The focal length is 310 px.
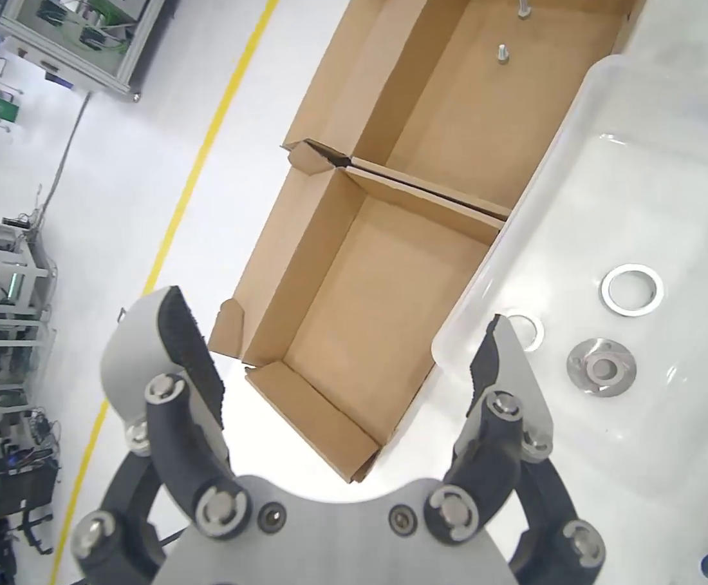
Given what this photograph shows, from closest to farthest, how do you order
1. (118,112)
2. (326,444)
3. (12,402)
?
(326,444)
(118,112)
(12,402)

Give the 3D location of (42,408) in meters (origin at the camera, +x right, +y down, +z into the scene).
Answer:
(-2.998, 1.111, 2.588)

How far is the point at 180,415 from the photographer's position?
0.234 feet

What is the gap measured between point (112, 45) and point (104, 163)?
0.864m

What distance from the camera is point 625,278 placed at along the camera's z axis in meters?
0.300

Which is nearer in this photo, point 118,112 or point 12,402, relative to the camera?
point 118,112

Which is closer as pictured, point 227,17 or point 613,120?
point 613,120

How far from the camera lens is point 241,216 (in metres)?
1.593

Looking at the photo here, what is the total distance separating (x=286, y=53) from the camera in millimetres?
1563

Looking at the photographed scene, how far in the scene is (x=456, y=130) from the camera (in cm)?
40.1

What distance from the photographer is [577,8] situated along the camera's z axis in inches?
13.59

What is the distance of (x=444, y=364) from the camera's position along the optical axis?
286 mm

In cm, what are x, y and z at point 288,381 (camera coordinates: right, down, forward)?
(-9.6, 12.9, 43.8)

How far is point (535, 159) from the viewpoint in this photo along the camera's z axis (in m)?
0.350

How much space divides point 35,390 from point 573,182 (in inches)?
168.35

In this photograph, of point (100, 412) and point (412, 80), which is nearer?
point (412, 80)

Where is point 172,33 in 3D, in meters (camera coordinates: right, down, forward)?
(-1.316, -1.895, 2.107)

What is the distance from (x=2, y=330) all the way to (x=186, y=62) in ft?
9.818

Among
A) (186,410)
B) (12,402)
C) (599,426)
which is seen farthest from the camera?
(12,402)

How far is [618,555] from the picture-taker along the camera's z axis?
0.267 metres

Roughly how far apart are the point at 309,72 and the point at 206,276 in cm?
116.4

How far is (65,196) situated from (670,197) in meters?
4.026

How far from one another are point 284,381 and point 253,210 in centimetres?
131.9
